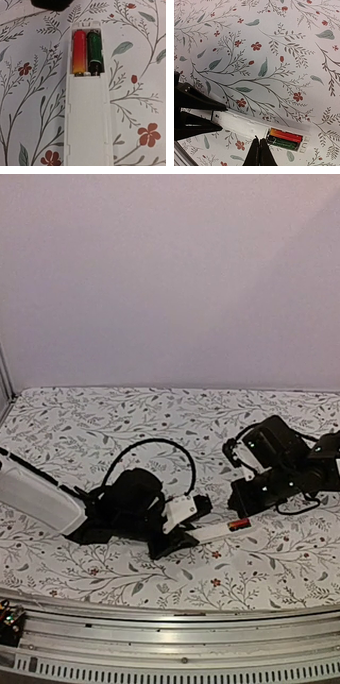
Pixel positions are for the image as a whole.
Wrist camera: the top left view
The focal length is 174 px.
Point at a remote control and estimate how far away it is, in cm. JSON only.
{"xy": [86, 145], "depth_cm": 9.8}
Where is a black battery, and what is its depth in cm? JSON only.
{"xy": [95, 52], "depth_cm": 12.8}
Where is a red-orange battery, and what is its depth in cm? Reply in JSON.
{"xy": [79, 52], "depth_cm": 12.9}
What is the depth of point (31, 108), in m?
0.14
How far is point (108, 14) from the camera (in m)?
0.18
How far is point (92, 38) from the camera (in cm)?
13.4
